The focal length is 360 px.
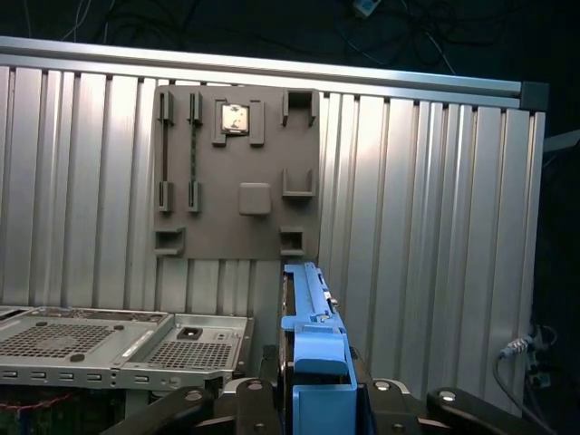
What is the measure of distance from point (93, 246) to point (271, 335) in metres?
0.252

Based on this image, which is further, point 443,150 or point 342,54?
point 342,54

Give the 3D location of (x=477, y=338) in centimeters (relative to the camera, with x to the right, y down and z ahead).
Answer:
(24.7, 15.3, 46.9)

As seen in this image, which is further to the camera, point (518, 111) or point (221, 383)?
point (518, 111)

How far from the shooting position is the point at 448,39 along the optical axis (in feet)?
4.151

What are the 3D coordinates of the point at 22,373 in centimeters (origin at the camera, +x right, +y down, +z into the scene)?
(-21.3, 12.1, 28.2)

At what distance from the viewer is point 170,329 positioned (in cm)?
42.2

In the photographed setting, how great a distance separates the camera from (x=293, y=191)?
17.64 inches

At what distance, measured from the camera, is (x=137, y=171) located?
45.1 centimetres

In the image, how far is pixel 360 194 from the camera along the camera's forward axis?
18.18 inches

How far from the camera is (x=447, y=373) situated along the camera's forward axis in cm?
46.9

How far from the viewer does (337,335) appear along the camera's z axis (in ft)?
0.400

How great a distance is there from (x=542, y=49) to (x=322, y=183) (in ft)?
4.328

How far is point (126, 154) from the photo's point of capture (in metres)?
0.449

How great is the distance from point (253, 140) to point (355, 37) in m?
1.028

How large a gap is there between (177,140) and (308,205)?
0.182 meters

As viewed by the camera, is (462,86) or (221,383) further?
(462,86)

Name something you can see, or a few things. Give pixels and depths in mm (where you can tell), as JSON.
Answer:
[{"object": "grey fixture plate", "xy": [237, 172], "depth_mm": 449}, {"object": "disk", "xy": [311, 317]}]
